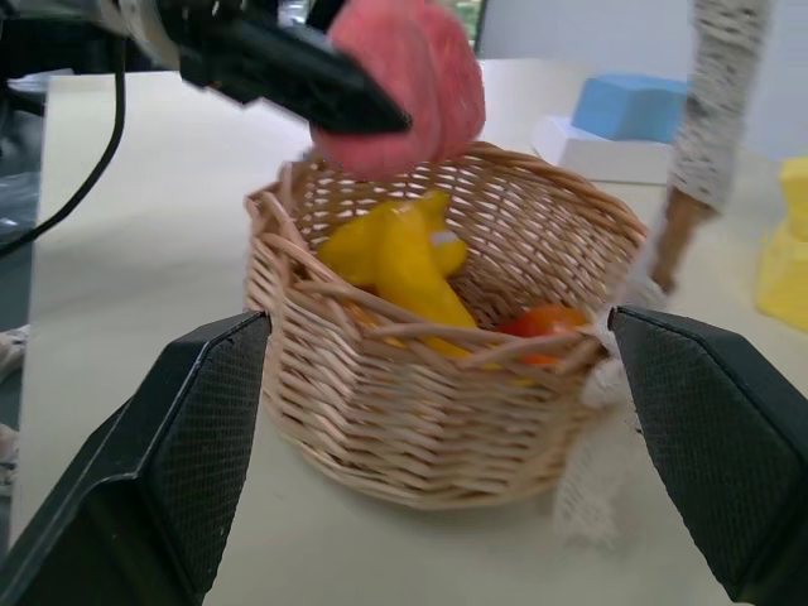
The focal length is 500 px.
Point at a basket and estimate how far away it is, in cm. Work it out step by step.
Position in the image: (417, 428)
Edges: (247, 270), (592, 364)
Apparent size = √((592 - 247)² + (364 - 270)²) = 358 px
Actual size ≈ 13.4 cm
Distance from the camera = focal length · actual size / apparent size = 500 · 13.4 / 358 = 18.7 cm
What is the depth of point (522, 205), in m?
0.302
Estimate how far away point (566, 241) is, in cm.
29.0
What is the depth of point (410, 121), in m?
0.196
